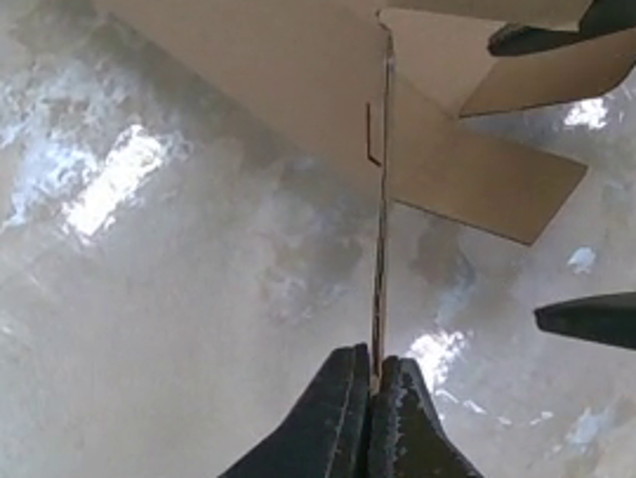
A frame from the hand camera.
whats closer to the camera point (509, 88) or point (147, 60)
point (509, 88)
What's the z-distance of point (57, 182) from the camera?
11.6 inches
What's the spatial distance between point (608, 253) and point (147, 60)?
6.8 inches
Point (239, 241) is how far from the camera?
11.9 inches
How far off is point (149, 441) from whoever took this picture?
11.6 inches
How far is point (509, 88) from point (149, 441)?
6.1 inches
